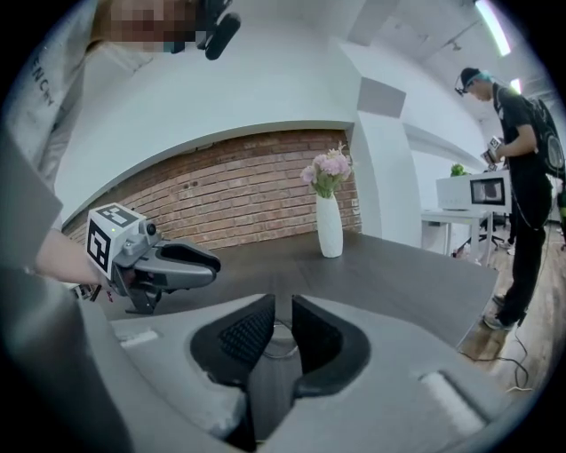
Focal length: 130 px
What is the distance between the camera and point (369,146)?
0.644 m
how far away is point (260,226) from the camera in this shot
0.836 m
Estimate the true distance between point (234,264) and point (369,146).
0.950 m
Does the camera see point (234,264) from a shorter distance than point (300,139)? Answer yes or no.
yes
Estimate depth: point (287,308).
0.213 m
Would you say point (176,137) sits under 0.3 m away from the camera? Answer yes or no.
no
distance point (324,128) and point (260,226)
0.781 m
